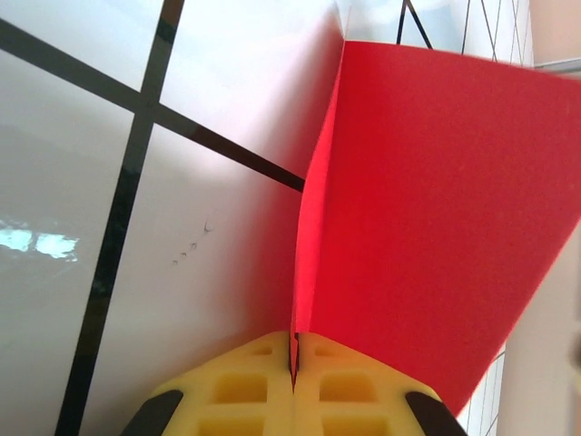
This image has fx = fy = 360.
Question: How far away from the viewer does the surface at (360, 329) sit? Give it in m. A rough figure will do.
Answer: 0.10 metres

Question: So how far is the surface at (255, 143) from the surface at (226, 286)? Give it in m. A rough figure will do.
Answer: 0.04 metres

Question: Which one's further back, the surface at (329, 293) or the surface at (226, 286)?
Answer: the surface at (329, 293)

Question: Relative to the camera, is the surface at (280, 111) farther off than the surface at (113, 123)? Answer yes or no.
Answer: yes

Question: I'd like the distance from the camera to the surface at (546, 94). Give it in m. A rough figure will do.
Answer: 0.07 metres

